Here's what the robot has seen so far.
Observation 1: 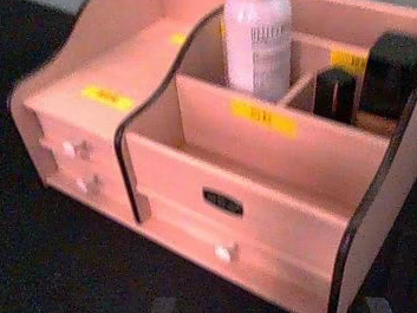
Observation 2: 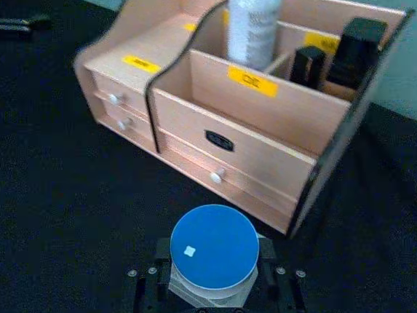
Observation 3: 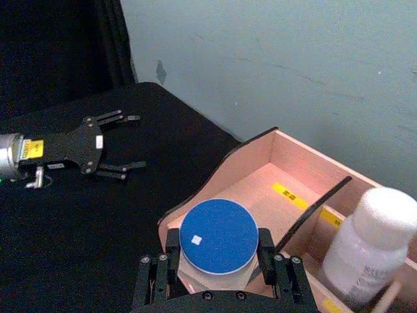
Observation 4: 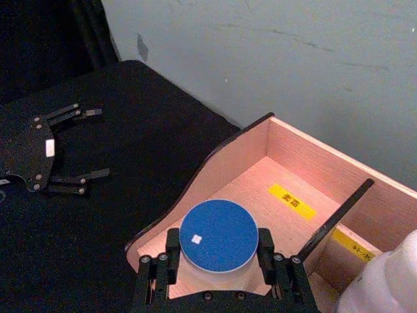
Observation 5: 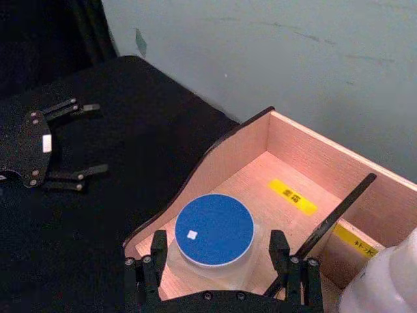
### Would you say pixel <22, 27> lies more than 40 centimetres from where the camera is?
yes

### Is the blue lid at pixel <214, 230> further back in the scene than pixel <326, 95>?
no

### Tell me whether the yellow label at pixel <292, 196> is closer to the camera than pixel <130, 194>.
yes

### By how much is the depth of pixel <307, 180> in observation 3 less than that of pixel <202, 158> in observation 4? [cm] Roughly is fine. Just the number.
10

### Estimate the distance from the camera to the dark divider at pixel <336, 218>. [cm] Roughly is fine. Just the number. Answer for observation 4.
18

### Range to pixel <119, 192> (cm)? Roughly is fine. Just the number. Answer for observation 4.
39

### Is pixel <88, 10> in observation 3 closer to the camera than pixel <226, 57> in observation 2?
no

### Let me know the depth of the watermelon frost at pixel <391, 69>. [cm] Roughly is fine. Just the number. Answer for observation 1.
25

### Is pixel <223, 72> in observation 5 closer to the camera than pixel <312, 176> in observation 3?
no

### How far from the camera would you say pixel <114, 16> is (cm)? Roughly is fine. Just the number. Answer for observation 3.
80

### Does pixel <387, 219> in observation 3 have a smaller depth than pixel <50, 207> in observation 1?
yes

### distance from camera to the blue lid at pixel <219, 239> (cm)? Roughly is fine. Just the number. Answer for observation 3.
15

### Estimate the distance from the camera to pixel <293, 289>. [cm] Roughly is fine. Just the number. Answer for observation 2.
13

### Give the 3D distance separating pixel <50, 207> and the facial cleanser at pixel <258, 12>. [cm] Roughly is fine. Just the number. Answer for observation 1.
24

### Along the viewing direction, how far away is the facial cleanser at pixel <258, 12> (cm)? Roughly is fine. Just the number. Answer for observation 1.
28

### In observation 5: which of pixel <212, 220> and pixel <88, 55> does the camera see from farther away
pixel <88, 55>

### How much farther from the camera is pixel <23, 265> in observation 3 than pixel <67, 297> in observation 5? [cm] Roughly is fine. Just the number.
6

